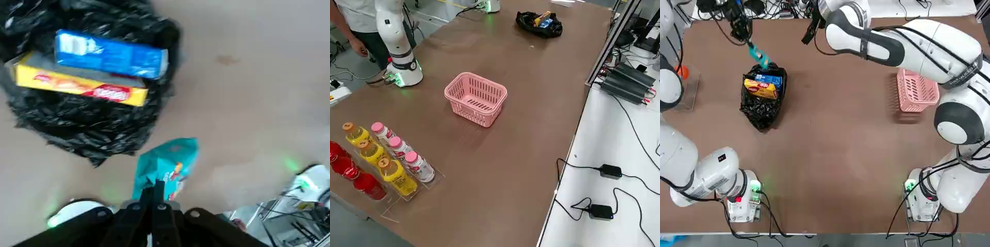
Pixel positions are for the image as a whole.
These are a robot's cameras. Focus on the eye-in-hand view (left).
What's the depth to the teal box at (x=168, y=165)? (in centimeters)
Maybe 15.6 cm.

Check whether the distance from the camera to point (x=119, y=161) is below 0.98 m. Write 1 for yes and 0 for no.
1

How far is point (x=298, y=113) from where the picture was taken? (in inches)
I'd estimate 26.3 in.

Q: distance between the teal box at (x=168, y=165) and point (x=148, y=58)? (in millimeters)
I get 255 mm.

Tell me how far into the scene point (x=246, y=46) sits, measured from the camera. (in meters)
Its depth is about 0.466 m.

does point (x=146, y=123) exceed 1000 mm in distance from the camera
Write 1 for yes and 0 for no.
0

